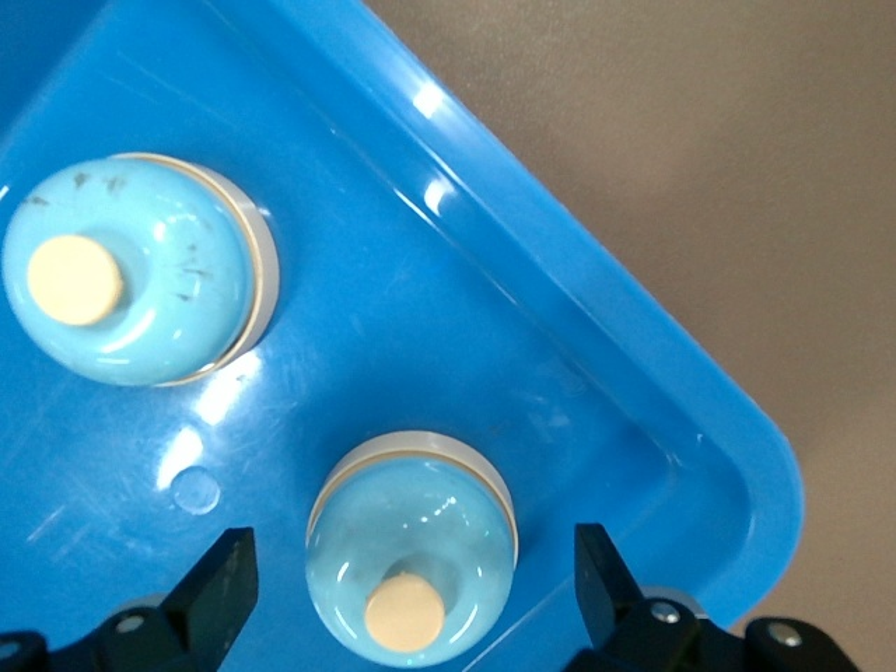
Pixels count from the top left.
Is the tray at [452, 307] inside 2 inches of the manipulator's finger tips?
no
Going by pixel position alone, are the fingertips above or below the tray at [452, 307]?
below
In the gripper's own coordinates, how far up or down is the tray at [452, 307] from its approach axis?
up: 2.7 inches
